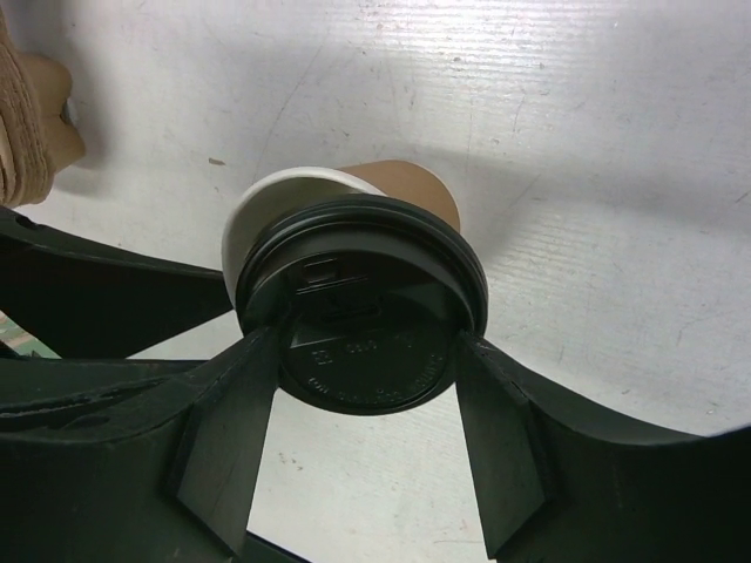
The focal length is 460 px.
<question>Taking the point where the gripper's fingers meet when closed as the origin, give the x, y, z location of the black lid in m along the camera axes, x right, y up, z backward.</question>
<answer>(0.002, 0.017, 0.010)</answer>
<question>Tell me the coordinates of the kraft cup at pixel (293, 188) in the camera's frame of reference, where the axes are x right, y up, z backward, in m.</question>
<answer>(-0.027, 0.031, -0.157)</answer>
